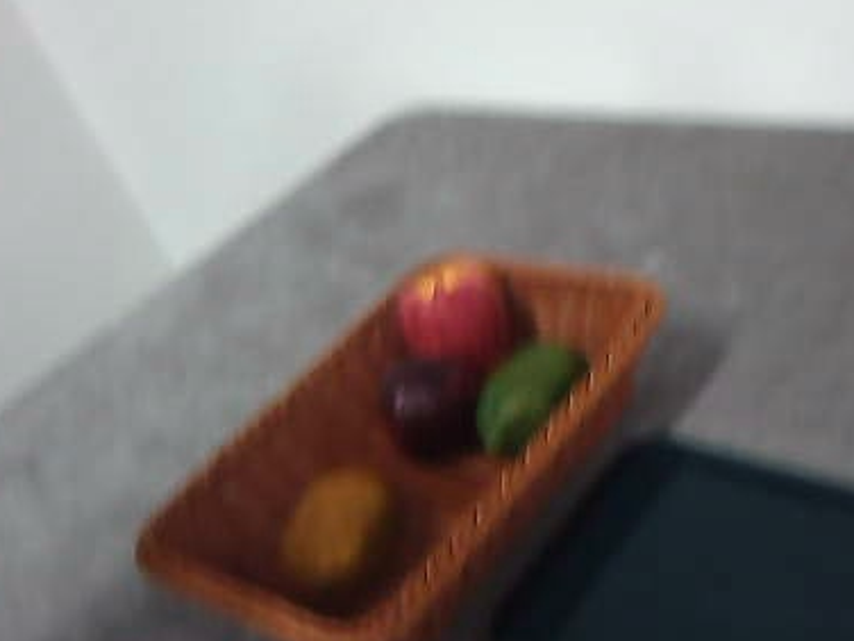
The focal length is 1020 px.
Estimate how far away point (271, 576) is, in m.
0.580
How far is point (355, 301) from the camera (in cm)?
79.1
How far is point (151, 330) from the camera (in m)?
0.844
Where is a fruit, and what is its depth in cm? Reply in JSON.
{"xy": [530, 383], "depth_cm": 56.1}
